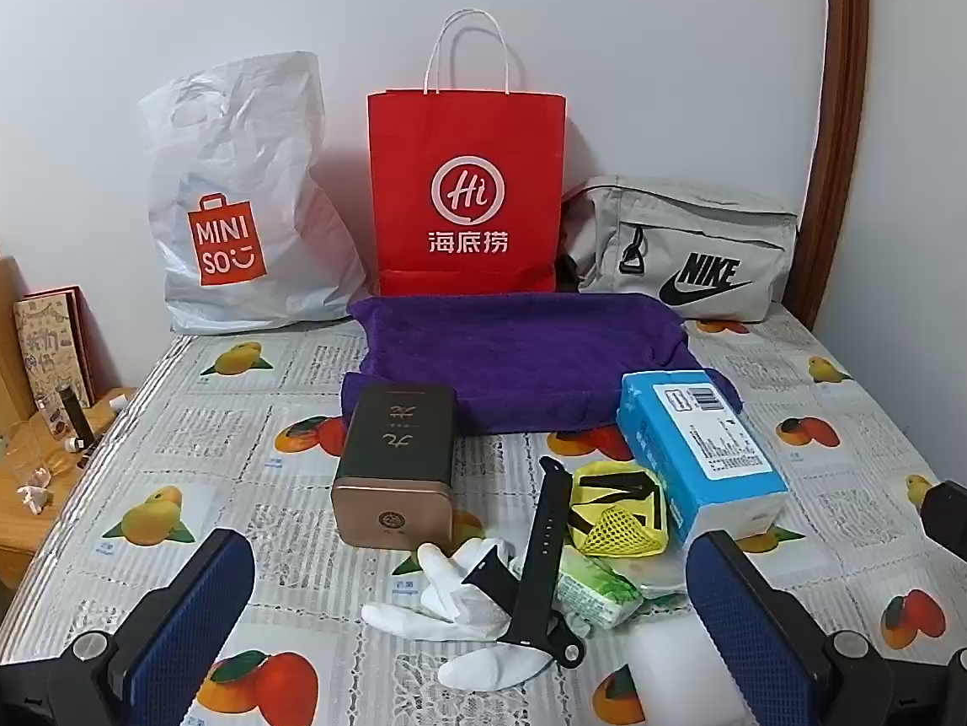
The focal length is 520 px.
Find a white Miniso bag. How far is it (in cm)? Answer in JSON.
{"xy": [245, 205], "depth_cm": 48.5}
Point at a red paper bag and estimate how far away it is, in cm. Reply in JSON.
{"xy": [468, 196], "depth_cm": 58.3}
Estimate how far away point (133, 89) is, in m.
0.544
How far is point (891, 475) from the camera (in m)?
0.414
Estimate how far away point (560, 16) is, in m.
0.566
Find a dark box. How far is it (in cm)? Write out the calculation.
Position in the image: (395, 463)
Edge pixels: (336, 467), (451, 469)
Span in pixels = √((451 - 336)² + (469 - 467)²) = 115 px
Real span ≈ 7.8 cm
Depth = focal length × real span / span in pixels = 520 × 7.8 / 115 = 35.3 cm
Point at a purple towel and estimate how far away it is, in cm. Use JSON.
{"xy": [523, 356], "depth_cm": 56.9}
